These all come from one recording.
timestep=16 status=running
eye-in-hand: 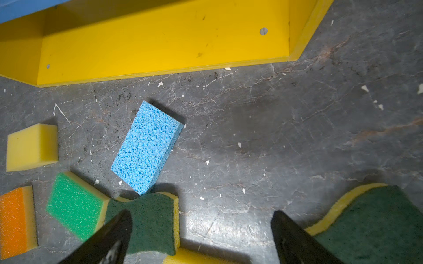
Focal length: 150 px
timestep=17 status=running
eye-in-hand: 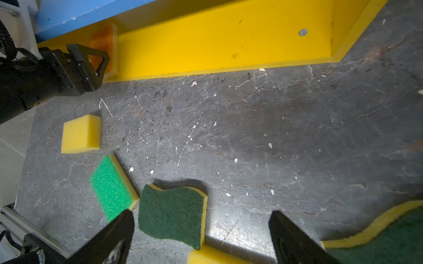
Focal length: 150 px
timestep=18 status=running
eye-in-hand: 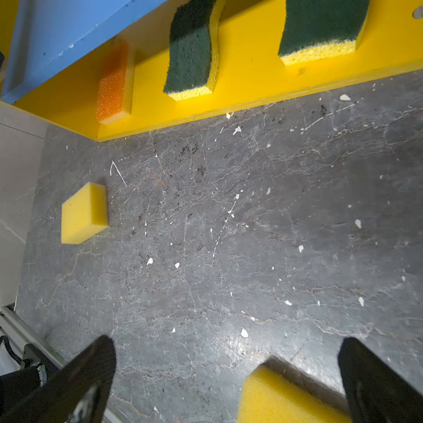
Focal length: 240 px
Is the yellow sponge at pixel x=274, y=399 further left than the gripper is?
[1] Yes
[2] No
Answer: [2]
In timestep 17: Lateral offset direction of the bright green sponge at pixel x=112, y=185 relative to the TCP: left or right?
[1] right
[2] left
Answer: [2]
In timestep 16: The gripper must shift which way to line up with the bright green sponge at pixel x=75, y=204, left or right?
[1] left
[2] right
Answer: [1]
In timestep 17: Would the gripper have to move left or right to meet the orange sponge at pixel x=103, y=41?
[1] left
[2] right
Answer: [1]
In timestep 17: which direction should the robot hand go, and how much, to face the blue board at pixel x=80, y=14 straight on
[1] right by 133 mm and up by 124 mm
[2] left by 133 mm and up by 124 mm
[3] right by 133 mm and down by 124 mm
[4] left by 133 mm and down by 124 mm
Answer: [2]
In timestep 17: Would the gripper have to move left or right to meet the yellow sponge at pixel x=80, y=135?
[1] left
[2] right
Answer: [1]
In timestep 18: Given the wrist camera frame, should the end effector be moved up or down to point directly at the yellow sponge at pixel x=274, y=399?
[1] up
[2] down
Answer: [2]
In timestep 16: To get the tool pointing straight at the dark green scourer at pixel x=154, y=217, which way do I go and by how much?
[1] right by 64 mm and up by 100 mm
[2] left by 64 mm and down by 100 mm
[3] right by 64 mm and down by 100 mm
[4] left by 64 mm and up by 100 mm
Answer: [2]
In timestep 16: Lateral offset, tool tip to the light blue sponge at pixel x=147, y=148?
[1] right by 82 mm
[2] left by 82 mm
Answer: [2]
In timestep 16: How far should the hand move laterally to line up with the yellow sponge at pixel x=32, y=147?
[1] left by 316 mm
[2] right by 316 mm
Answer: [1]
